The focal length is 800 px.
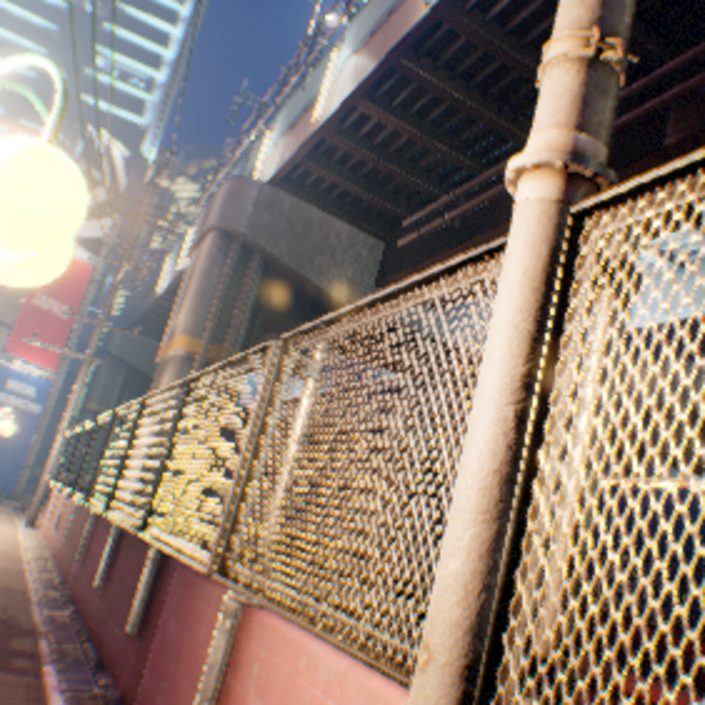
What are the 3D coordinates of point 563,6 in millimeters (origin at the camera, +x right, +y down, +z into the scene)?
(576, -936, 2081)

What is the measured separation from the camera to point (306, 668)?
303 cm

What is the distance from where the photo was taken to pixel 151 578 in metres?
5.78

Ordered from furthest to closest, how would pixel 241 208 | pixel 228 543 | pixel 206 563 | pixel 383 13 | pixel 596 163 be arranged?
pixel 241 208, pixel 383 13, pixel 206 563, pixel 228 543, pixel 596 163

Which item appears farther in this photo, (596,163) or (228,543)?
(228,543)

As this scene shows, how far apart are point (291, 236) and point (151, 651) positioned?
51.4ft

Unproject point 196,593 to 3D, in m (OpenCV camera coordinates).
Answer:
(-0.88, 1.39, 4.81)

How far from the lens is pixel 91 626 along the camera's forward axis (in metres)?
7.96

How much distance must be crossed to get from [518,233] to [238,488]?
2.33 m

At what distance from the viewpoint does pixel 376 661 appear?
2.10 meters

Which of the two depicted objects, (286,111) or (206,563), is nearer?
(206,563)

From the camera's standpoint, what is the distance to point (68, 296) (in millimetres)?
31457

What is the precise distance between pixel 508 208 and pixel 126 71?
5185cm

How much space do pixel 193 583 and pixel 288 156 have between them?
1505 centimetres

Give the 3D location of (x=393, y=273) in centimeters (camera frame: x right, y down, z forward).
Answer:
(113, -200, 1999)

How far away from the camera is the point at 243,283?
66.3ft

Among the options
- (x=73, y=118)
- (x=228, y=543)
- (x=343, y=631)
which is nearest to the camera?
(x=343, y=631)

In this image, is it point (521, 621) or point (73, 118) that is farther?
point (73, 118)

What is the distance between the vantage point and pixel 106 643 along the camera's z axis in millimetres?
6937

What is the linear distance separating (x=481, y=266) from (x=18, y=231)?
3.98ft

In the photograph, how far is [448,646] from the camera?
168 cm

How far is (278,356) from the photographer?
398 cm

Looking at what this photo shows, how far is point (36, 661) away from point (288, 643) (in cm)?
398
